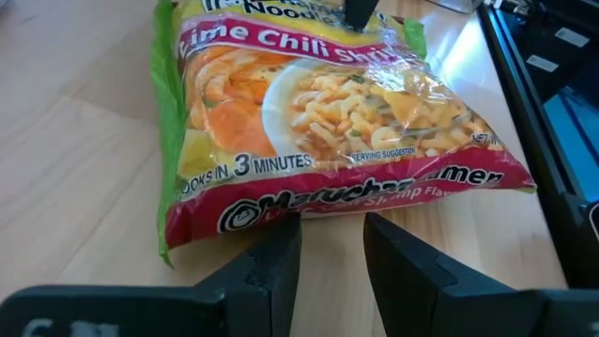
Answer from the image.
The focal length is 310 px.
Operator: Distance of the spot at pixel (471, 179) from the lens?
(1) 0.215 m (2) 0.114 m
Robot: (2)
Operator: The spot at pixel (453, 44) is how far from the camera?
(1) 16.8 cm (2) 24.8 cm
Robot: (2)
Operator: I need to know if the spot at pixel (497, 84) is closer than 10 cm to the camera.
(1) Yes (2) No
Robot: (2)
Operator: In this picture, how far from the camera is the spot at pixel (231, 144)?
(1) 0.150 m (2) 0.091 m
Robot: (2)
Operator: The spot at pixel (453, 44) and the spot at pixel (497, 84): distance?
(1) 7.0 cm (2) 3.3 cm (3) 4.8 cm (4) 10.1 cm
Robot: (3)
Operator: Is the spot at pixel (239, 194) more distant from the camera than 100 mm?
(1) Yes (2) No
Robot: (2)
